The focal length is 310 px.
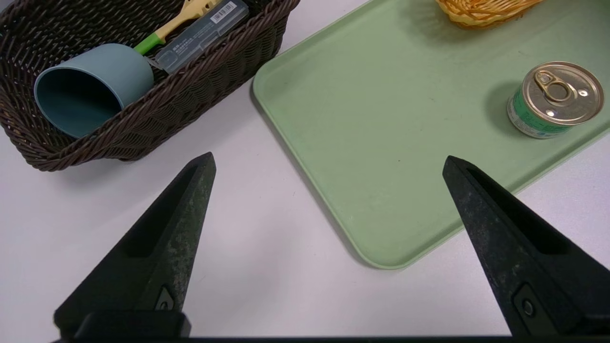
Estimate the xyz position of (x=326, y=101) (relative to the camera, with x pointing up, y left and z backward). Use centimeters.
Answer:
(8.1, -2.5, -34.9)

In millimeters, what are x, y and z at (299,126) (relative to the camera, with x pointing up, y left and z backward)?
(52, 6, -344)

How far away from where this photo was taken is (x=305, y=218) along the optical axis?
0.314m

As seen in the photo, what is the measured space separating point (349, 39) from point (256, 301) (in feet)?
1.024

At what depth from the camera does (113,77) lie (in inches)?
10.81

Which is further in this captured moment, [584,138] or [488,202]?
[584,138]

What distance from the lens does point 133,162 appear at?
365 mm

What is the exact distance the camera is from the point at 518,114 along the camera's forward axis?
295 millimetres

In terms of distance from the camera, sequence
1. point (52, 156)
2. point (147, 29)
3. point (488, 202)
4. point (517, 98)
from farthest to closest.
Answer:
point (147, 29)
point (517, 98)
point (52, 156)
point (488, 202)

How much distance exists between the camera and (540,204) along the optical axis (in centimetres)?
28.6

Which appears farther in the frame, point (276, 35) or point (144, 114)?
point (276, 35)

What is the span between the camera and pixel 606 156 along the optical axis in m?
0.290

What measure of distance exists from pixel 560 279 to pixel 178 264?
0.308 feet

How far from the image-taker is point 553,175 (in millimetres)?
292

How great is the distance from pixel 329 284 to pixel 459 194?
0.207m

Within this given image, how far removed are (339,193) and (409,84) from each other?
147mm

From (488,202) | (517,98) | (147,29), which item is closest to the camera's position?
(488,202)

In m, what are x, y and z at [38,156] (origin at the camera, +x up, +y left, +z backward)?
(0.014, 0.227, -0.259)

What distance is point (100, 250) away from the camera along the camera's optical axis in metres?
0.336

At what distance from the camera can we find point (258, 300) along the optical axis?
0.297 metres

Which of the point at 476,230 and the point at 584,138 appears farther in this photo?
the point at 584,138

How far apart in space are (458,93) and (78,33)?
0.433m

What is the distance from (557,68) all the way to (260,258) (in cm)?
33.6
